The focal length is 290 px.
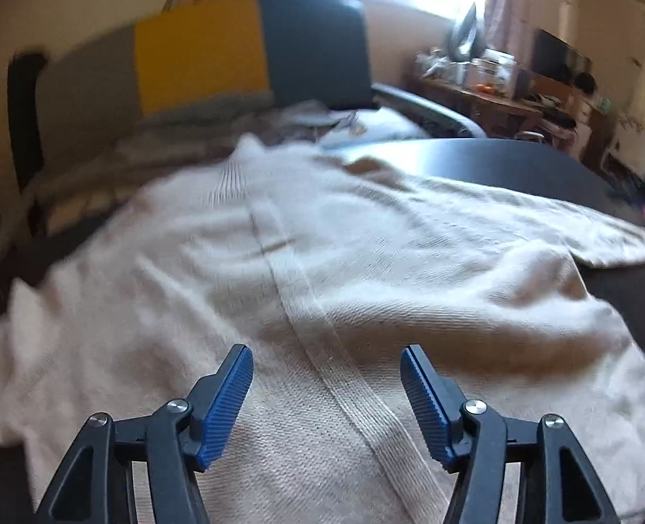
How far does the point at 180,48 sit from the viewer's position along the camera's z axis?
0.57m

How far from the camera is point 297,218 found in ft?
0.77

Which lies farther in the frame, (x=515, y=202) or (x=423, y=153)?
(x=423, y=153)

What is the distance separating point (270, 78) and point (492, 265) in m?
0.81

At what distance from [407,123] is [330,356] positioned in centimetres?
79.5

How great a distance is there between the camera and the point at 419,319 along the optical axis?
0.15 meters

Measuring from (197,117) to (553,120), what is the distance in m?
1.75

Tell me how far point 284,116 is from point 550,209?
642 mm

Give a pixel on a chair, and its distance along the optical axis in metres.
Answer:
(248, 60), 0.674 metres

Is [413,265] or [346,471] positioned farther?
[413,265]

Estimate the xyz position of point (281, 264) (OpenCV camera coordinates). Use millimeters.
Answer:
(-28, 2, 196)

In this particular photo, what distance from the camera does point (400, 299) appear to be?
0.16 m

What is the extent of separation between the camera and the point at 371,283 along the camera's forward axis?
18.0cm

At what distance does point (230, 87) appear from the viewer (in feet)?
2.28

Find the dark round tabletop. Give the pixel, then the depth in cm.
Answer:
(497,159), 42.1 cm

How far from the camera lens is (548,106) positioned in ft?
3.55

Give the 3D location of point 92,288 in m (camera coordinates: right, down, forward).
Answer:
(-0.182, 0.020, 0.177)

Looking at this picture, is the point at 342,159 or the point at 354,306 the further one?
the point at 342,159

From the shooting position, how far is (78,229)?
0.28m
